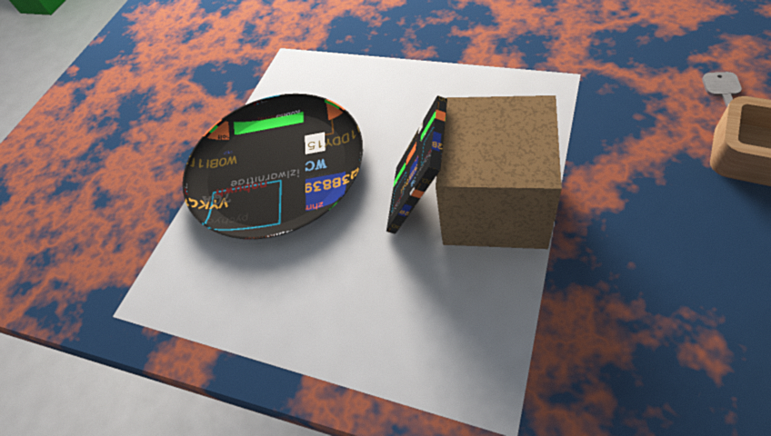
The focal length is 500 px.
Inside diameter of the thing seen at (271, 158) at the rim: 16.9 centimeters
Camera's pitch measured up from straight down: 35°
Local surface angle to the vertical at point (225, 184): 90°
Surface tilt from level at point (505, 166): 0°
